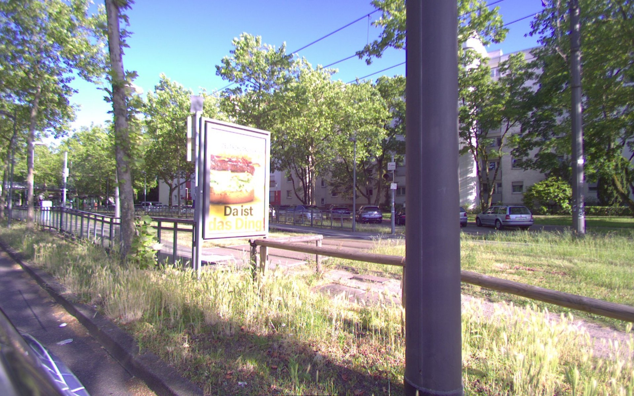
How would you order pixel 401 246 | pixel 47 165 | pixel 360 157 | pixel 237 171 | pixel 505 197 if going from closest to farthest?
pixel 237 171 < pixel 401 246 < pixel 360 157 < pixel 505 197 < pixel 47 165

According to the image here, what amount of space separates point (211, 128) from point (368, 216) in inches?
839

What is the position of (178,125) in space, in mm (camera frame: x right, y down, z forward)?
(-11624, -6007, 28688)

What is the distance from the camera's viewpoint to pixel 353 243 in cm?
1194

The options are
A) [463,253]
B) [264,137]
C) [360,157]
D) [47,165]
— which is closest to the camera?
[264,137]

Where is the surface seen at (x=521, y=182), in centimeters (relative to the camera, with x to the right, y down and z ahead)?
(2400, -163, 3766)

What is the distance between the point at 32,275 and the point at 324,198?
47972 mm

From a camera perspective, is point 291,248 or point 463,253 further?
point 291,248

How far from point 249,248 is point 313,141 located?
22628 mm

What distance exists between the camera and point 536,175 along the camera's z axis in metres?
36.7

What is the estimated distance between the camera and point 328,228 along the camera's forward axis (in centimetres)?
1778

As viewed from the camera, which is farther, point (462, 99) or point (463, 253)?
point (463, 253)

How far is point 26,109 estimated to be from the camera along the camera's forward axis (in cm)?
1670

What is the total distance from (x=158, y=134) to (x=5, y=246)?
64.8 ft

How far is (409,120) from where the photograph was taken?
2057 mm

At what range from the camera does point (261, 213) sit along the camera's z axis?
6177 mm

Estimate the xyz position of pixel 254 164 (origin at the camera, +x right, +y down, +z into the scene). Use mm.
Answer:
(-1066, -579, 6096)

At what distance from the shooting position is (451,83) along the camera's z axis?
6.33ft

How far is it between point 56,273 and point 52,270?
29cm

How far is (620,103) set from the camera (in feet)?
61.9

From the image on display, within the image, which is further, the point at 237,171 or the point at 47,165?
the point at 47,165

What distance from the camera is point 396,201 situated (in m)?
46.5

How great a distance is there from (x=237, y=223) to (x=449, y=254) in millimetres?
5338
